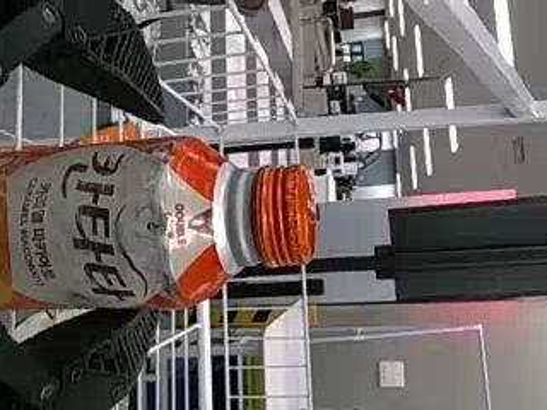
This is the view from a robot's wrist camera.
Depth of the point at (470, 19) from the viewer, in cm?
Roughly 17.7 centimetres.
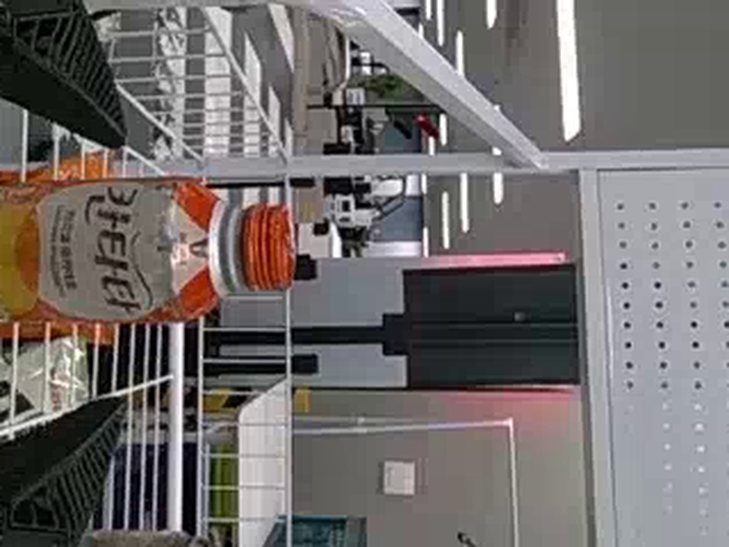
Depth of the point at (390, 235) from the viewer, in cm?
Roughly 844.2 centimetres.
